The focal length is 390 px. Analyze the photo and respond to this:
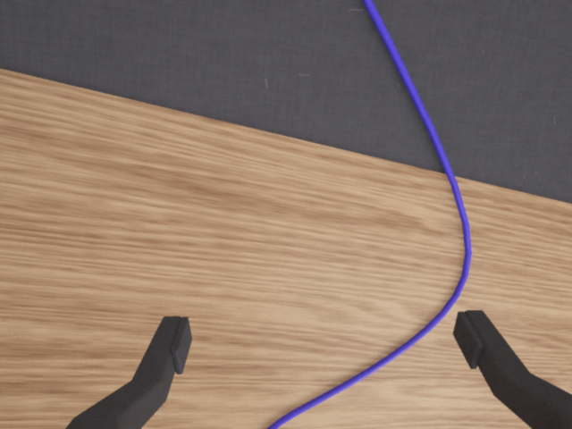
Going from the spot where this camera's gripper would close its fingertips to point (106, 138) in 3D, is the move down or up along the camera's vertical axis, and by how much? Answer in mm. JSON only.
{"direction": "up", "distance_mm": 78}

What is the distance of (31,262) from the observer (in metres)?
0.207

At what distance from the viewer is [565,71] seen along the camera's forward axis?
26.8 centimetres

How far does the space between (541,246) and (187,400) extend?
28.9 centimetres

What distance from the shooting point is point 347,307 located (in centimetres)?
27.0

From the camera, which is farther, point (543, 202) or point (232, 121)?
point (543, 202)

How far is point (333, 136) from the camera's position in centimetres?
23.5

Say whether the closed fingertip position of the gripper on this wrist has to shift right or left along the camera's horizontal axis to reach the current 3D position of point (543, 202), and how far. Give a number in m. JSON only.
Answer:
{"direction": "right", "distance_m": 0.183}

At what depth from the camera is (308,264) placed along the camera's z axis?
25.3cm

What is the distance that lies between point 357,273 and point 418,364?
0.102m

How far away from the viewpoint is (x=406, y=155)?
25.2 cm

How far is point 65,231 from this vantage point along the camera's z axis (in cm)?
20.7

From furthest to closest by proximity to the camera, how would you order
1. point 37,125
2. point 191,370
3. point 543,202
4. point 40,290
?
point 543,202 → point 191,370 → point 40,290 → point 37,125

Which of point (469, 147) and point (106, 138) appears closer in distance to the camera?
point (106, 138)

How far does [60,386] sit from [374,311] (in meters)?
0.206

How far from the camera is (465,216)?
27.1 centimetres

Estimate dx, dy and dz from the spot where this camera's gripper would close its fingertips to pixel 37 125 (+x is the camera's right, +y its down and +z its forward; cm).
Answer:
(-13.5, -8.2, 5.6)

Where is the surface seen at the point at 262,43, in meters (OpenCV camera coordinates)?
(-0.013, -0.093, 0.210)

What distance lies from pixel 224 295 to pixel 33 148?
0.131 metres

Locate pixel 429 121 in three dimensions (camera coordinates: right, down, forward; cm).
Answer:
(9.0, -5.9, 24.3)

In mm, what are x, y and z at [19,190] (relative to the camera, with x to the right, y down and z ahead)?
(-135, -12, 196)

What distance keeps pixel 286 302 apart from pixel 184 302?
0.066 meters

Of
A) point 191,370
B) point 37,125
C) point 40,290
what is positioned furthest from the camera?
point 191,370

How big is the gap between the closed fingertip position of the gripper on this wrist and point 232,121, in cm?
12.9

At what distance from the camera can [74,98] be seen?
7.55 inches

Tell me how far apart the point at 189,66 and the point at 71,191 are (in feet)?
0.297
